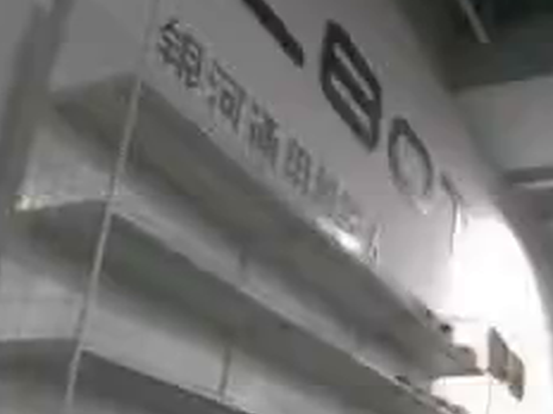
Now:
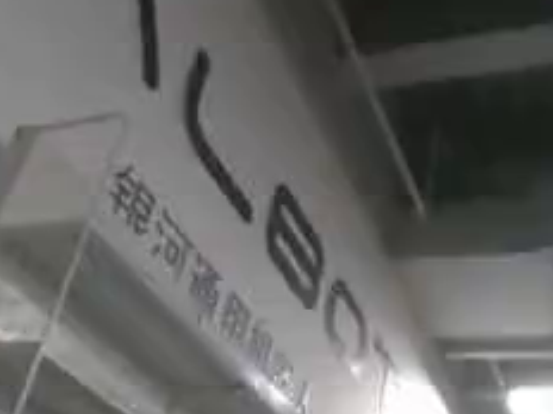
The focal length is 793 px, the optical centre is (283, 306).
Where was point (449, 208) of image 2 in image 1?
[511, 29]
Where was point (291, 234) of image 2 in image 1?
[347, 73]
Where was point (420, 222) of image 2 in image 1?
[481, 48]
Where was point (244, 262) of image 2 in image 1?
[301, 107]
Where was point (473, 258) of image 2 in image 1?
[539, 79]
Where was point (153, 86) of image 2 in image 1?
out of view
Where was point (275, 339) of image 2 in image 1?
[339, 182]
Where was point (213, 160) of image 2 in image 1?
[258, 2]
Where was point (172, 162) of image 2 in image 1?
[217, 8]
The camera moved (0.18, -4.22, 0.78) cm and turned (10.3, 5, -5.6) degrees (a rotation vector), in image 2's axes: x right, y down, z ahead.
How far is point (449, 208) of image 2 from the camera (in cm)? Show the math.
In image 1: (511, 29)
Lens distortion: small
Without the rotation = (511, 29) rotated by (-10.3, -5, 5.6) degrees = (447, 203)
Parallax in y = 203 - 208 = -5 px, too small to triangulate
Depth ≈ 513.6 cm
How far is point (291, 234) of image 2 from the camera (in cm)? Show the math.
In image 1: (347, 73)
Lens distortion: small
Without the rotation = (347, 73) rotated by (-10.3, -5, 5.6) degrees = (291, 226)
Parallax in y = 226 - 234 = -8 px, too small to triangulate
Depth ≈ 375.4 cm
